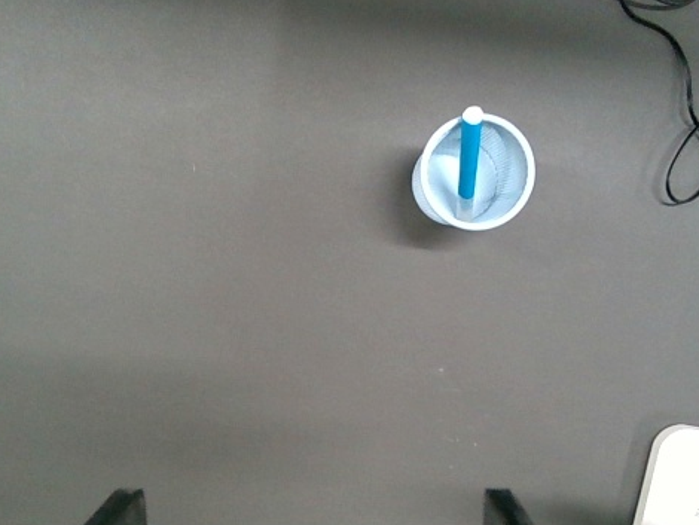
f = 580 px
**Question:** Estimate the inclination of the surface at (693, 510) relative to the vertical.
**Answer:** around 89°

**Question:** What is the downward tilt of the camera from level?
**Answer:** around 86°

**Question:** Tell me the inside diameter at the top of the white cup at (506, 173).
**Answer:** around 82 mm

